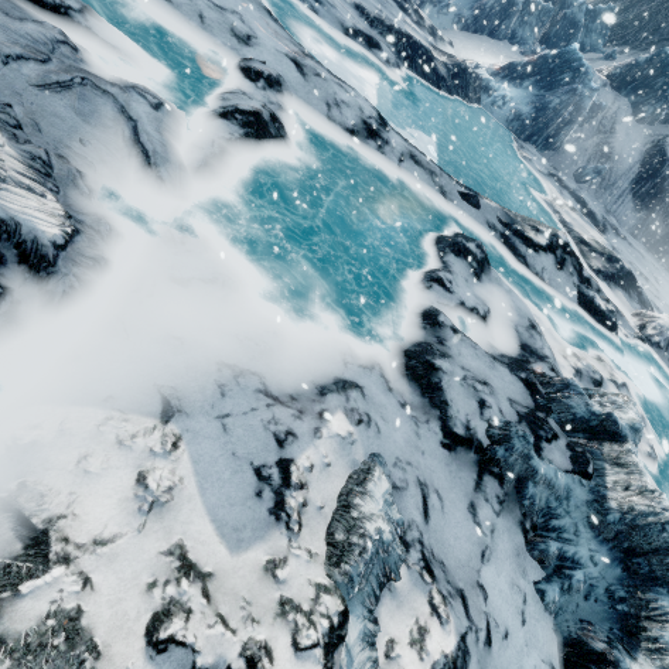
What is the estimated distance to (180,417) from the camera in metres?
3.63

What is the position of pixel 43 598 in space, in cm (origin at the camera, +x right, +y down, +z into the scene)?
(-145, 131, 249)

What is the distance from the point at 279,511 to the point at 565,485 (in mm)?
3765

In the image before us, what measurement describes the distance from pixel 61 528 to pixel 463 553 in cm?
343

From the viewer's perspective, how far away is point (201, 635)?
2.71 metres

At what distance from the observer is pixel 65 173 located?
14.0 ft

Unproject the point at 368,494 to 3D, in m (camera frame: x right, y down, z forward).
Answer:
(0.30, 1.34, 4.01)

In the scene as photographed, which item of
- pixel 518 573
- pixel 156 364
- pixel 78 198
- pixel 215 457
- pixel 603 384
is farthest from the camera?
pixel 603 384

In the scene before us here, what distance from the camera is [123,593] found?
8.77ft

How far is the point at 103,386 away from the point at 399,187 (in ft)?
26.5

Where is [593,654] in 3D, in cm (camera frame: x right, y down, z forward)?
(252, 307, 457)

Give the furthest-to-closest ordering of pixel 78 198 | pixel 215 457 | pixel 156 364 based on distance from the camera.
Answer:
1. pixel 78 198
2. pixel 156 364
3. pixel 215 457

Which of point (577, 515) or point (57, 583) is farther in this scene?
point (577, 515)

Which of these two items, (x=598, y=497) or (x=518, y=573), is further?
(x=598, y=497)

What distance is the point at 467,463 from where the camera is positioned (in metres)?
5.23

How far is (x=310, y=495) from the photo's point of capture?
375 centimetres

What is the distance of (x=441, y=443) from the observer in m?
5.21

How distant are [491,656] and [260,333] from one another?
3.51 metres

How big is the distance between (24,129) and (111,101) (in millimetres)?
1409

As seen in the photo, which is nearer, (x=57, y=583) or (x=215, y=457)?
(x=57, y=583)

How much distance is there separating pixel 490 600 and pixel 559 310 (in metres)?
9.35

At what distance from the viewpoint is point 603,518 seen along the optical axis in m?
5.30

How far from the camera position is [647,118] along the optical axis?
31113 millimetres
